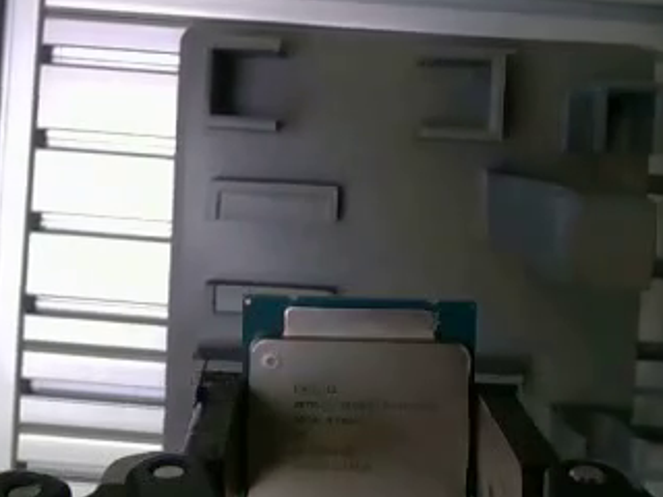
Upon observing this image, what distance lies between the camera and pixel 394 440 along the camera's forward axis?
0.533 feet

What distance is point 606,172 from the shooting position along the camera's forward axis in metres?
0.38

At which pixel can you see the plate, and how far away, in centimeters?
(417, 164), 37.6 centimeters

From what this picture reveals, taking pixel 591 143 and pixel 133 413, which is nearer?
pixel 591 143

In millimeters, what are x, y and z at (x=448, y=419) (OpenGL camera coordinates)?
(22, -32, -162)

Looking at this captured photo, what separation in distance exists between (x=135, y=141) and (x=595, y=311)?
22.9cm

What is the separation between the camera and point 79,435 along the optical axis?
398 mm

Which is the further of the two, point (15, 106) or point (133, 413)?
point (133, 413)

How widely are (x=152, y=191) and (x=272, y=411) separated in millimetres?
239

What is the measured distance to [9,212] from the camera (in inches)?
14.96

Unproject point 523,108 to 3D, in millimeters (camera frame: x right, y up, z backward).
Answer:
(87, 64, -375)

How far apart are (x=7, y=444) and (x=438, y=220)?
231mm

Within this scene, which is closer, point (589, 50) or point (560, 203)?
point (560, 203)

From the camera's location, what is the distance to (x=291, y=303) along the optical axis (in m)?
0.16

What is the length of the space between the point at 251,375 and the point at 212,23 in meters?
0.25

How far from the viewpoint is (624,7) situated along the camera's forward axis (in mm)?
375

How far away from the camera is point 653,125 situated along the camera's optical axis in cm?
34.1

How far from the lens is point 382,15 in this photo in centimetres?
37.2

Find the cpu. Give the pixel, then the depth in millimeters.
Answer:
(359, 427), 162 millimeters
